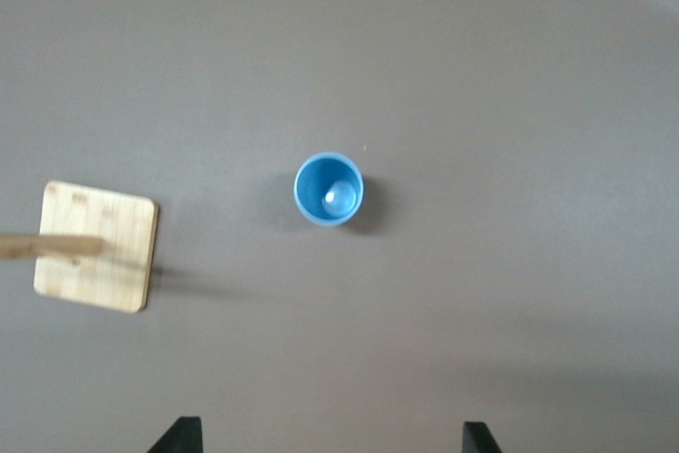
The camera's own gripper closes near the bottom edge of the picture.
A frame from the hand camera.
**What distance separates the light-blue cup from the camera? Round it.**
Approximately 57cm.

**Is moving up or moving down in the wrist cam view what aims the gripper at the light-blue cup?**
It's up.

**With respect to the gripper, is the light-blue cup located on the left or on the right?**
The light-blue cup? left.

